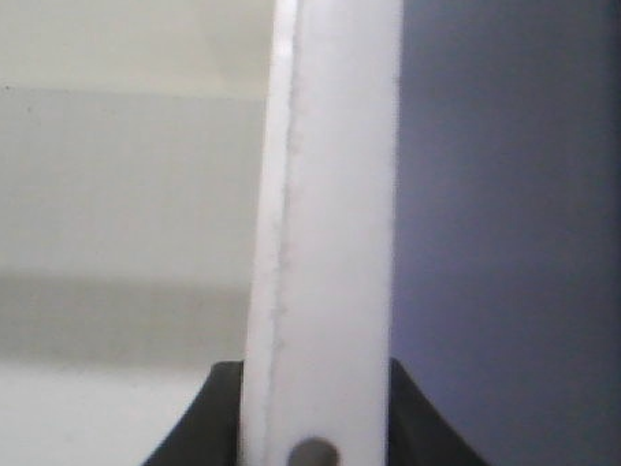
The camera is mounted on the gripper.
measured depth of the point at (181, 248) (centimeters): 30.8
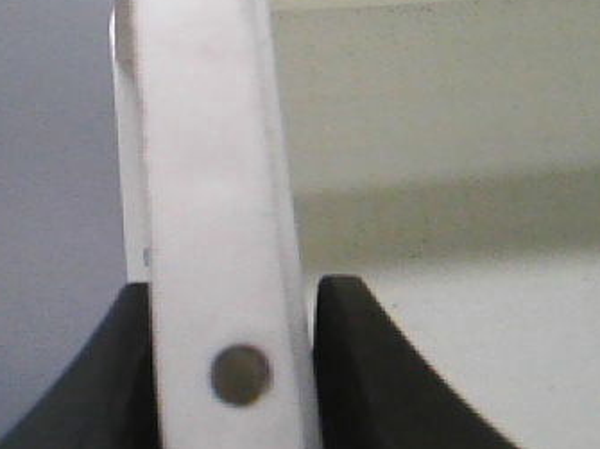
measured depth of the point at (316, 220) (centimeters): 32.2
